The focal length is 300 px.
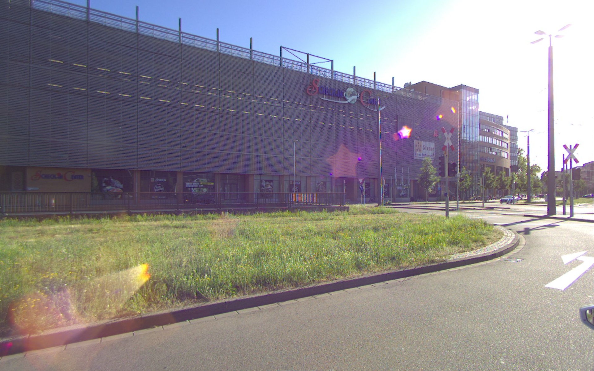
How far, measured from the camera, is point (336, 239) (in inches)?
336

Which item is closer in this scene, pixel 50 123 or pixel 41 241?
pixel 41 241

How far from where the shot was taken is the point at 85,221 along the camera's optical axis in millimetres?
14018

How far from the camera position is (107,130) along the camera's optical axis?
125ft

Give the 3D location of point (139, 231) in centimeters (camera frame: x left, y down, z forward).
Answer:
(505, 133, 959)

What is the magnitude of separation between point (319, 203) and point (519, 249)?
60.9 feet

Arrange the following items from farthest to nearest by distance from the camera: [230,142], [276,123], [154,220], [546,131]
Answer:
[276,123] > [230,142] > [546,131] > [154,220]

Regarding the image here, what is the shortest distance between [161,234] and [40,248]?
8.85ft

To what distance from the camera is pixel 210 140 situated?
148 feet

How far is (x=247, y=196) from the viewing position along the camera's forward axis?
158 ft

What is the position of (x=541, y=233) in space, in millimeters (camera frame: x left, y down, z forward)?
(-8913, 1614, 11196)

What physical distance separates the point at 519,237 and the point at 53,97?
45814mm

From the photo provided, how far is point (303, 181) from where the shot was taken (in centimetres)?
5377

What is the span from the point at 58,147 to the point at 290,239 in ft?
128

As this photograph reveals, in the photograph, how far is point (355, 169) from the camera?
193 feet

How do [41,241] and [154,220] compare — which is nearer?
[41,241]

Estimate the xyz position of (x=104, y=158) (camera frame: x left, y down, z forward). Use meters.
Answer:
(24.17, -3.48, 37.80)

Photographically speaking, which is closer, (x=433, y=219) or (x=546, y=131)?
(x=433, y=219)

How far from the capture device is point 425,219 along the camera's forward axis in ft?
50.1

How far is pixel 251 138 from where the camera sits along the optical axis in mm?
48075

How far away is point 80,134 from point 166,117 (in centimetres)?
1003

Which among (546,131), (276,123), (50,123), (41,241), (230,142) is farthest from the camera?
(276,123)

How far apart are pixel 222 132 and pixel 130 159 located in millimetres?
12822
